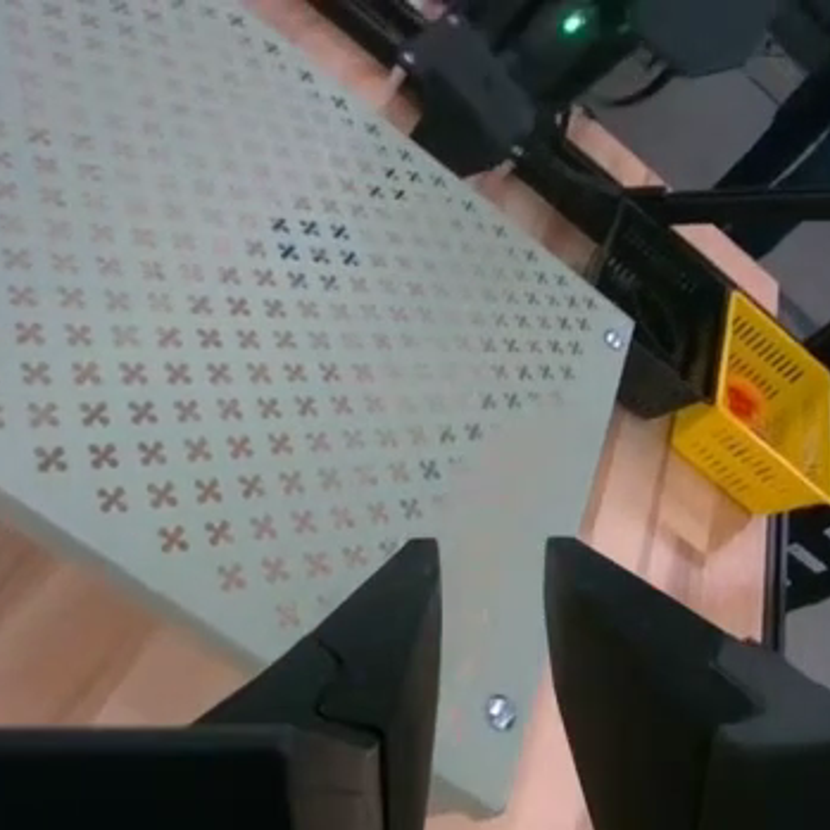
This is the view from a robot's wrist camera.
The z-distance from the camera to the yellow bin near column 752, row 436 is 0.507 meters.
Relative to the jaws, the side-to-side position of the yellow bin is 0.203 meters right.
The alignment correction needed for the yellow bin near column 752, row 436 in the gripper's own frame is 0.203 meters right and 0.118 meters down.
